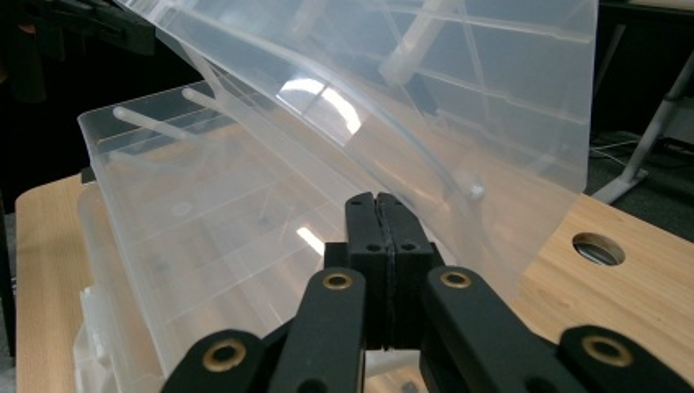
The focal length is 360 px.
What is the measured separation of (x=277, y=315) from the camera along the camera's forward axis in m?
0.27

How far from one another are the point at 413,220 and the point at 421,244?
14 millimetres

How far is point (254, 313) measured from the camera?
0.27 m

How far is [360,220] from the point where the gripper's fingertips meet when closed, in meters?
0.02

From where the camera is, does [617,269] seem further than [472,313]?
Yes

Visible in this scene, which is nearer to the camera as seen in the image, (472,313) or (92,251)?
(472,313)

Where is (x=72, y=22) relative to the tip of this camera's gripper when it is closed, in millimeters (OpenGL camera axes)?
(-208, 134, -145)

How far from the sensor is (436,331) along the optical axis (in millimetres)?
72

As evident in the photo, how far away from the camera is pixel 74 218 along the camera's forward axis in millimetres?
457

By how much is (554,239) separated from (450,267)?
38.6 centimetres

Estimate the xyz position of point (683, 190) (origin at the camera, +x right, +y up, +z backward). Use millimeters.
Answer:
(1374, 24, -1443)

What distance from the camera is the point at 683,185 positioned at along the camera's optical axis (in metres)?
1.47

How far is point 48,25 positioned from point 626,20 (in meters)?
1.12

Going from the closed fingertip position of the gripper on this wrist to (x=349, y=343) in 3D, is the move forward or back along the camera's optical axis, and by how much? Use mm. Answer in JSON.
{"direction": "back", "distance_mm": 58}

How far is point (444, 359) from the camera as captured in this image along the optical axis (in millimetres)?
71

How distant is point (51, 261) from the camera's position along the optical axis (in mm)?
397

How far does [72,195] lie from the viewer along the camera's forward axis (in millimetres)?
496

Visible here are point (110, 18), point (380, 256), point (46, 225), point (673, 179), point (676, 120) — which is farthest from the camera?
point (673, 179)

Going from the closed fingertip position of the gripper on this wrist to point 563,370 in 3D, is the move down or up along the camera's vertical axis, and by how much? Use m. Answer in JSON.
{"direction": "down", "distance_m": 0.017}

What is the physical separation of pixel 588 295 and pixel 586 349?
34.9cm

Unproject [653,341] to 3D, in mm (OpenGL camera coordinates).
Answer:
(259, -122, -298)

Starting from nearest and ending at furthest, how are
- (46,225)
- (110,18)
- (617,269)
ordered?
1. (110,18)
2. (617,269)
3. (46,225)

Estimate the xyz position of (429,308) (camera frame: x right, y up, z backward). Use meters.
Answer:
(0.016, -0.022, -0.069)

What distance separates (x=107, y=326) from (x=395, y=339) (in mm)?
211

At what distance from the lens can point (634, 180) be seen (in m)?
1.46

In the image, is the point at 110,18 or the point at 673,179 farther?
the point at 673,179

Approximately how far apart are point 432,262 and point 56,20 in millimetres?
315
